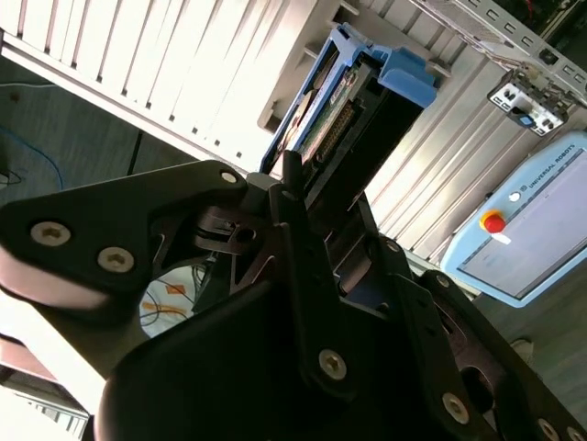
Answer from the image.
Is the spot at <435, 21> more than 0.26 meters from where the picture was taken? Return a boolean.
true
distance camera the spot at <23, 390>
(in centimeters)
The camera is 97.0 centimeters from the spot at <23, 390>.
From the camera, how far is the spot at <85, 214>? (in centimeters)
Estimated at 7.6 centimeters.
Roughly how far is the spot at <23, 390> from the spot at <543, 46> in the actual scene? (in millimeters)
~1312 millimeters
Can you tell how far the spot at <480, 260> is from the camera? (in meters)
Roughly 0.631 meters from the viewpoint.
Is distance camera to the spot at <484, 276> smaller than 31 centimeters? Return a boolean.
false
